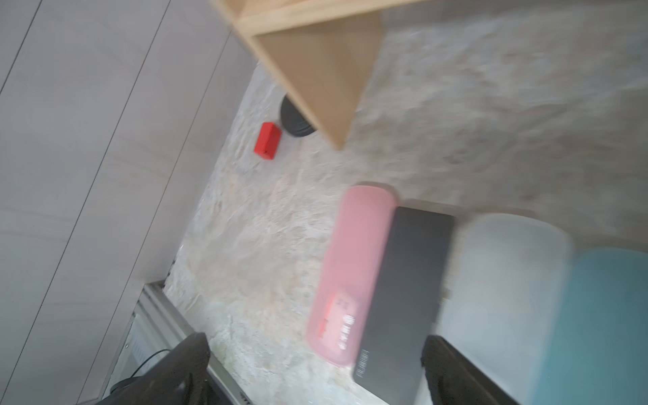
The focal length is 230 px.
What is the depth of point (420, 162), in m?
0.299
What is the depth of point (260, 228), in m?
0.422
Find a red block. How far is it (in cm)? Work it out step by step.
Position in the image: (271, 131)
Edge pixels: (262, 157), (273, 123)
Span in the image = sqrt((273 - 262)^2 + (157 - 123)^2) = 36 px
True span: about 6.3 cm
Depth = focal length * true span / span in the image = 230 * 6.3 / 36 = 40.2 cm
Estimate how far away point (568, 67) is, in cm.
24.1
